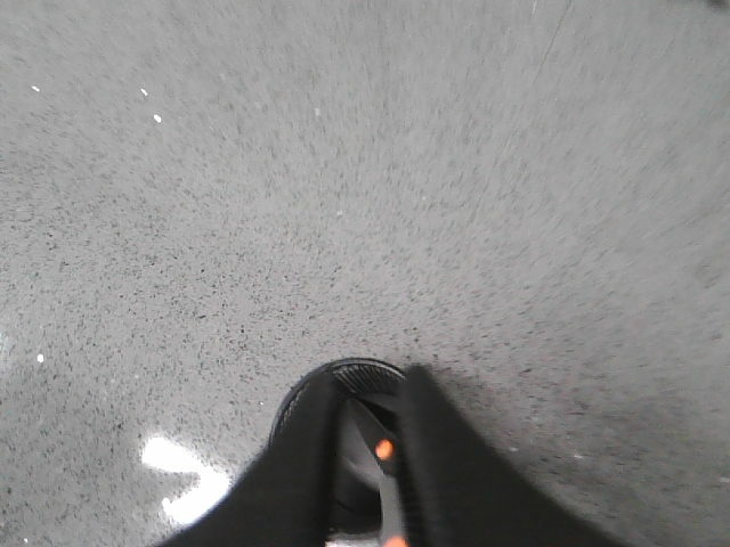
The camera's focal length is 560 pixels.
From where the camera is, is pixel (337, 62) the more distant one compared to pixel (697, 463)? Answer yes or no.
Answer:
yes
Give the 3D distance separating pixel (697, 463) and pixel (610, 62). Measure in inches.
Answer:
approximately 12.1 inches
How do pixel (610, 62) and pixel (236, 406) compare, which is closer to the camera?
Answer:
pixel (236, 406)
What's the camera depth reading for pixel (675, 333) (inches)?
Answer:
approximately 14.7 inches
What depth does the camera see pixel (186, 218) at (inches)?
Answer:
approximately 17.9 inches
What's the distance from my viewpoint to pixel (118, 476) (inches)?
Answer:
approximately 15.1 inches
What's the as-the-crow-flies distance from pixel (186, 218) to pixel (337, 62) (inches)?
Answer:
approximately 7.4 inches
